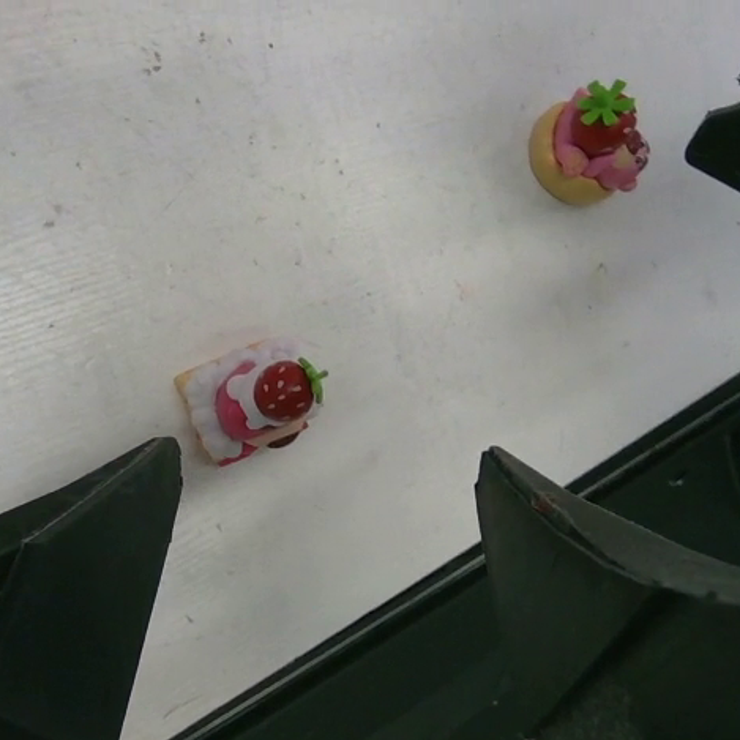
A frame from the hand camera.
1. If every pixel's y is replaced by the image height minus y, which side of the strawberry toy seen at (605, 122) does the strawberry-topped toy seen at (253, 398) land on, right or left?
Left
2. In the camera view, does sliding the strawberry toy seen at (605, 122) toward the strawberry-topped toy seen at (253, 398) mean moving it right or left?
Left
